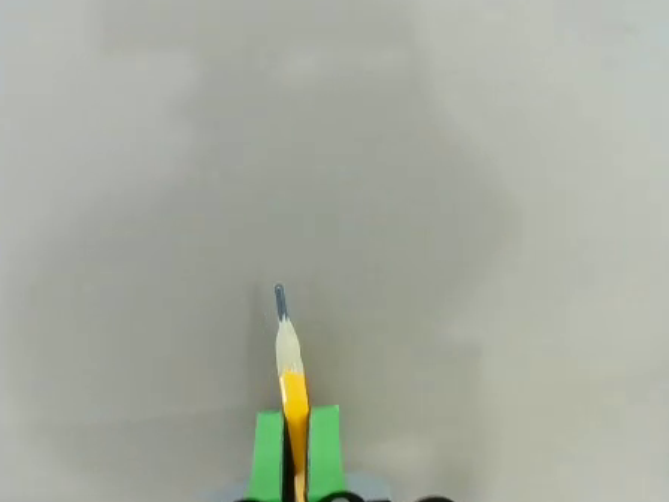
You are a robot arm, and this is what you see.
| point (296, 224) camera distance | 143 mm |
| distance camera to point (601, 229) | 154 mm |
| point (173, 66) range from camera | 128 mm |
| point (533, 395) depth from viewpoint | 168 mm |
